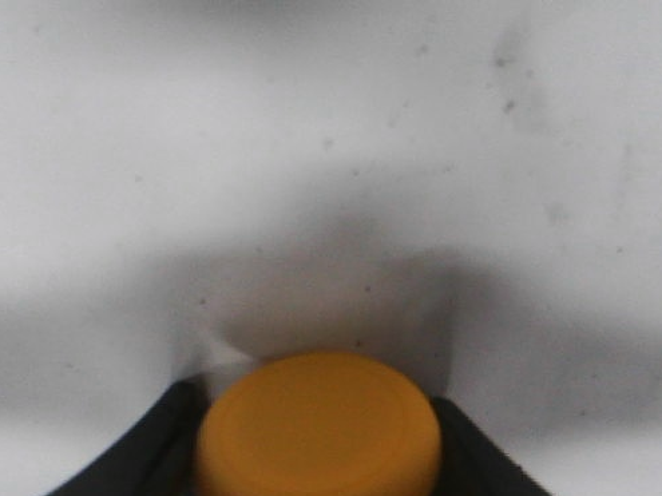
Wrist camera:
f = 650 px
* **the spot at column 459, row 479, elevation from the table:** 2.6 cm.
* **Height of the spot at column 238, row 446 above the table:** 2.0 cm.
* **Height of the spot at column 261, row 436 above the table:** 1.8 cm.
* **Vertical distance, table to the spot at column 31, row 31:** 0.0 cm.
